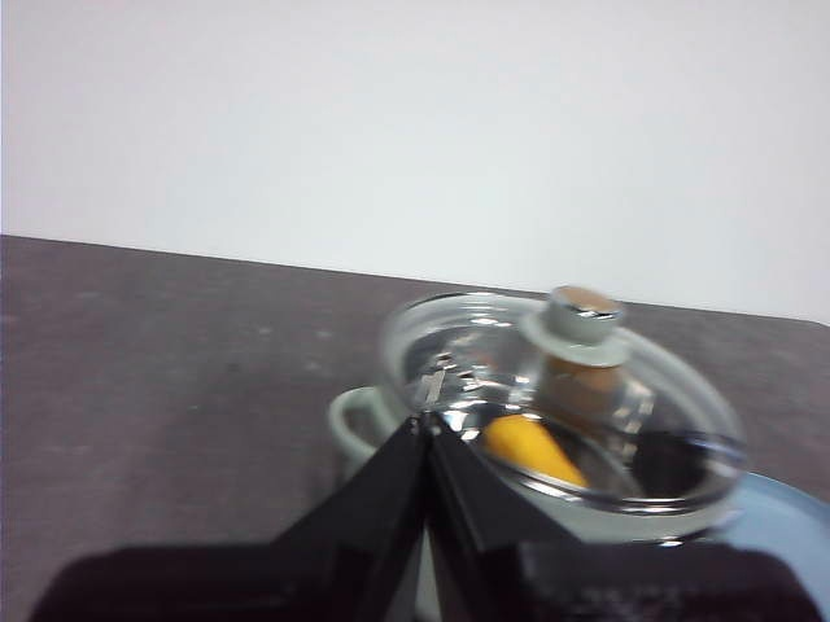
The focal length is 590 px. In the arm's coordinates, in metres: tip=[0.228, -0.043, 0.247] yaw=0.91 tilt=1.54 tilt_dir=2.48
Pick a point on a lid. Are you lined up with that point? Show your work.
Lid: at (572, 389)
Spot straight below the gripper: below the picture
Gap right in the picture ≈ 0.126 m
Gap up in the picture ≈ 0.246 m
Picture right, in the arm's axes = (cos(yaw), sin(yaw)) = (cos(0.91), sin(0.91)) = (0.614, 0.790)
Picture up, in the arm's axes = (-sin(yaw), cos(yaw)) = (-0.790, 0.614)
Move = gap right × picture right + gap up × picture up = 0.126 × (0.614, 0.790) + 0.246 × (-0.790, 0.614) = (-0.117, 0.251) m
New position = tip + move = (0.228, -0.043) + (-0.117, 0.251) = (0.111, 0.208) m
Distance to move = √((-0.117)² + 0.251²) = 0.277 m
Lined up (within 0.02 m)? 0.277 ≥ 0.02, so no
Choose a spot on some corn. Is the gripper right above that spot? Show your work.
Corn: at (533, 449)
Spot straight below the gripper: below the picture
Gap right in the picture ≈ 0.106 m
Gap up in the picture ≈ 0.224 m
Picture right, in the arm's axes = (cos(yaw), sin(yaw)) = (cos(0.91), sin(0.91)) = (0.614, 0.790)
Picture up, in the arm's axes = (-sin(yaw), cos(yaw)) = (-0.790, 0.614)
Move = gap right × picture right + gap up × picture up = 0.106 × (0.614, 0.790) + 0.224 × (-0.790, 0.614) = (-0.112, 0.221) m
New position = tip + move = (0.228, -0.043) + (-0.112, 0.221) = (0.116, 0.178) m
Distance to move = √((-0.112)² + 0.221²) = 0.248 m
Lined up (within 0.02 m)? 0.248 ≥ 0.02, so no
